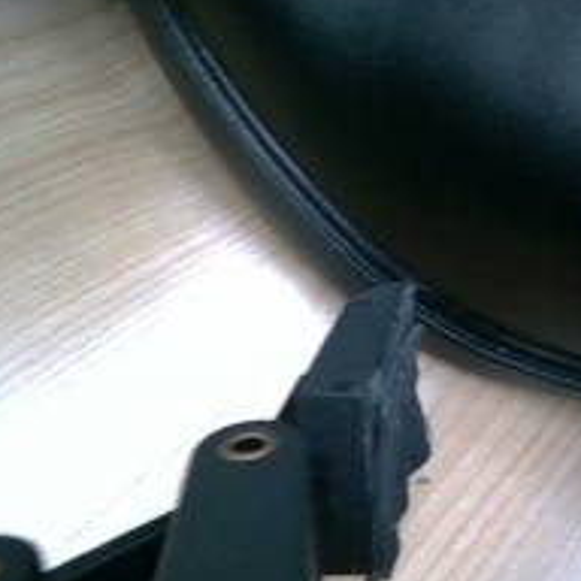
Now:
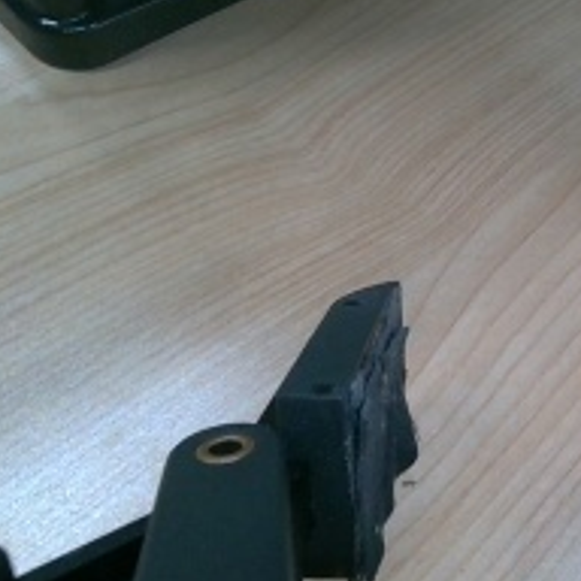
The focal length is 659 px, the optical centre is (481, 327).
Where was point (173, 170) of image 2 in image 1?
[4, 152]
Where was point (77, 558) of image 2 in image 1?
on the gripper
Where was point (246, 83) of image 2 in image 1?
[98, 43]
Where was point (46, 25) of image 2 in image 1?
out of view
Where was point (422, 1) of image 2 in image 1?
out of view
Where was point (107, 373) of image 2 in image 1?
out of view
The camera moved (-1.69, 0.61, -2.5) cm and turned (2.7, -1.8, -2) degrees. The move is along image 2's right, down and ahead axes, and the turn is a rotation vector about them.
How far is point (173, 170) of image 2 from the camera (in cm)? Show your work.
Match in image 1: (4, 152)
Lens distortion: too large to triangulate
Estimated depth ~ 16.9 cm
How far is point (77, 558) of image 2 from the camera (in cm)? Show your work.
Match in image 1: it moves with the camera, so can't triangulate
Estimated depth ~ 6.7 cm
